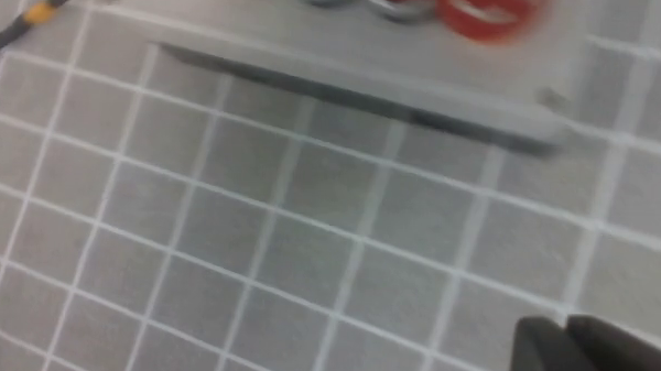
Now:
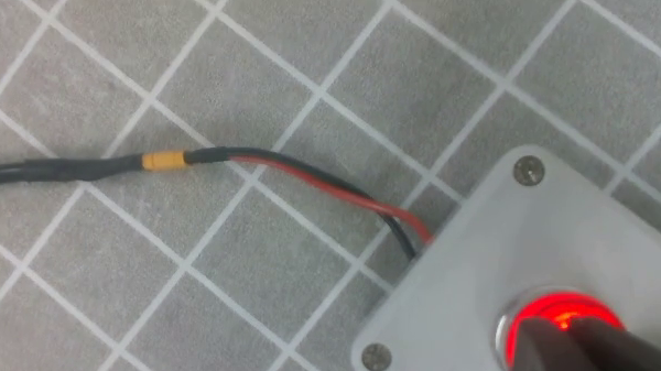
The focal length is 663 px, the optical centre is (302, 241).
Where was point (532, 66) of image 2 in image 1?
out of view
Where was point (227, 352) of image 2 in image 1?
[105, 113]
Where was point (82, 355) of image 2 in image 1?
[25, 152]
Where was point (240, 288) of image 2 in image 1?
[102, 73]
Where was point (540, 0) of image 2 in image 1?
out of view
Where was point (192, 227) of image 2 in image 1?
[66, 50]
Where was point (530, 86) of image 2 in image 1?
out of view
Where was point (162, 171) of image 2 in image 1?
[41, 25]
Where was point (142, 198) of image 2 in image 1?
[35, 46]
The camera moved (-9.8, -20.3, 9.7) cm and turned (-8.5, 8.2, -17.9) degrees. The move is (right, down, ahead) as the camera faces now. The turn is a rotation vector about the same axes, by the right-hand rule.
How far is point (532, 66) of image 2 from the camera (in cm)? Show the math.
In image 1: out of view, so can't triangulate
Depth: about 23.0 cm
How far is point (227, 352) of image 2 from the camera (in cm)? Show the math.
In image 1: (105, 113)
Lens distortion: small
With the camera's turn undone = (105, 113) rotated by (8.5, -8.2, 17.9) degrees = (57, -78)
Disparity in y = -78 - 352 = -430 px
Pixels from centre = -78 - 241 = -319 px
Depth = (focal length * move down - pixels from centre * move ahead) / disparity = (663 * (-20.3) - (-319) * 9.7) / (-430) = (-13458.9 - (-3094.3)) / (-430) = -10364.6 / (-430) = 24.1 cm
